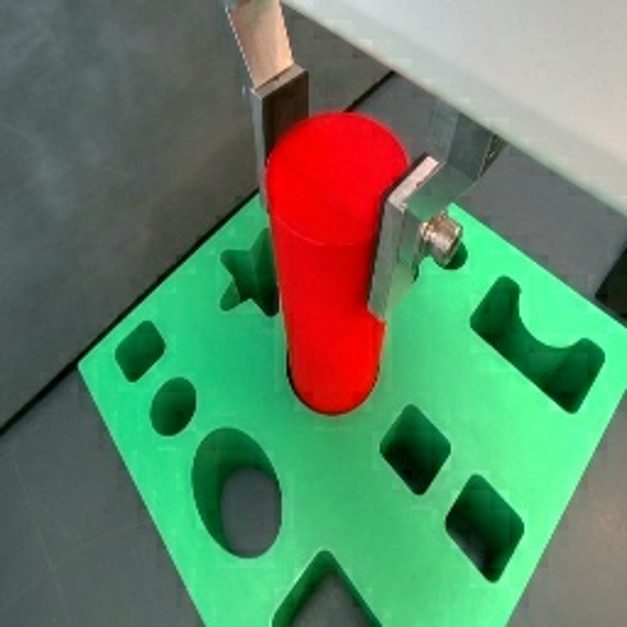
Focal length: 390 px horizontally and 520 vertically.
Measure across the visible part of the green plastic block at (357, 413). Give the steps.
Actual span ≈ 27.0 cm
Edges: (101, 413), (611, 413)
Span in pixels = 611 - 101 = 510 px
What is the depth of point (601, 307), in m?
0.273
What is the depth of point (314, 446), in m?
0.194
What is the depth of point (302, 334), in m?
0.160
